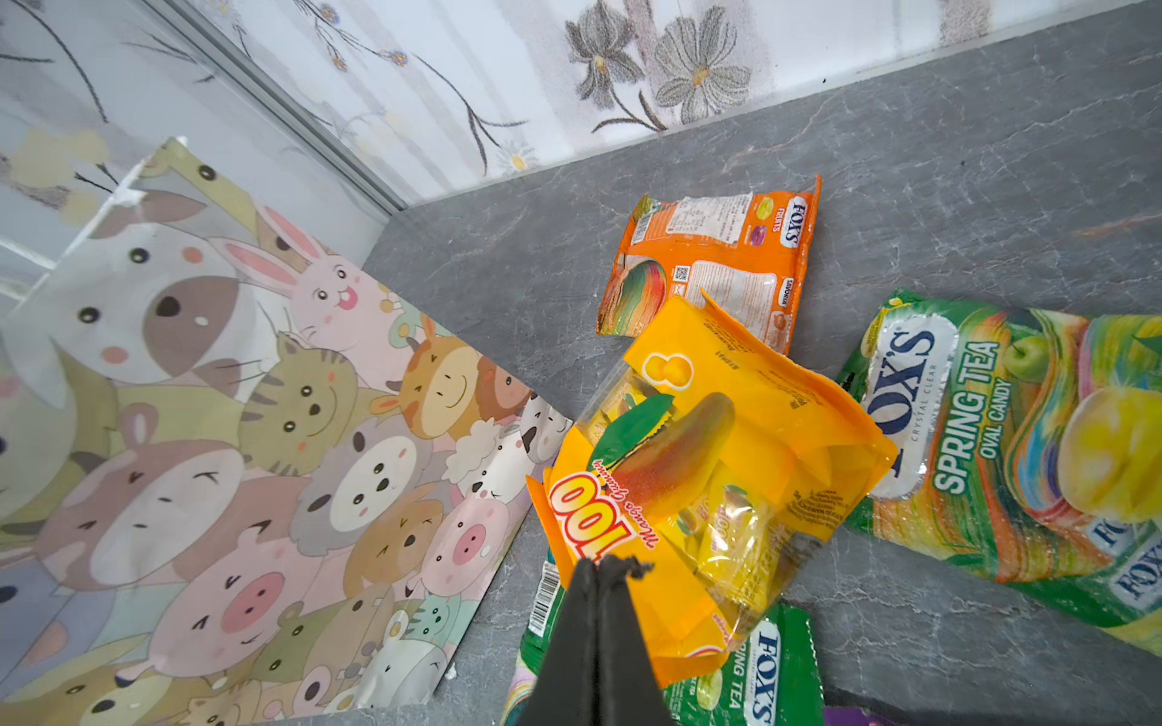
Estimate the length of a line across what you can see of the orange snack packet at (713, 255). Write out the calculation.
True span ≈ 15.2 cm
Edge pixels: (619, 246), (807, 265)
Apparent span = sqrt((807 - 619)^2 + (265 - 246)^2) = 189 px
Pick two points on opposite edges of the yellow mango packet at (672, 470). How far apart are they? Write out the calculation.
True span ≈ 13.4 cm
Edge pixels: (591, 401), (794, 573)
Apparent span = sqrt((794 - 591)^2 + (573 - 401)^2) = 266 px
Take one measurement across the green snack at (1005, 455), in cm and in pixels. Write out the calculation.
True span ≈ 12.0 cm
Edge pixels: (994, 579), (1020, 309)
Apparent span = sqrt((1020 - 994)^2 + (579 - 309)^2) = 271 px
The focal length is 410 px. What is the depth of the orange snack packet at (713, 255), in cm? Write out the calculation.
Depth = focal length * true span / apparent span = 410 * 15.2 / 189 = 33.0 cm
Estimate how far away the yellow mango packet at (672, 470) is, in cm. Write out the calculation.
Depth = focal length * true span / apparent span = 410 * 13.4 / 266 = 20.7 cm
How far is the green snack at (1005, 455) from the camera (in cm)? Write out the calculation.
Depth = focal length * true span / apparent span = 410 * 12.0 / 271 = 18.2 cm
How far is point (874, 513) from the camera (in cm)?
20.0
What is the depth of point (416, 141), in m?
0.637
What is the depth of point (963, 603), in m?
0.187
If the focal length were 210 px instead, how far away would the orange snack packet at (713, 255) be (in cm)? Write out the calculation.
Depth = focal length * true span / apparent span = 210 * 15.2 / 189 = 16.9 cm
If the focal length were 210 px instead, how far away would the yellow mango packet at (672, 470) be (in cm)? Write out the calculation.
Depth = focal length * true span / apparent span = 210 * 13.4 / 266 = 10.6 cm
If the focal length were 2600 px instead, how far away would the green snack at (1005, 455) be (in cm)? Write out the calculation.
Depth = focal length * true span / apparent span = 2600 * 12.0 / 271 = 115.1 cm
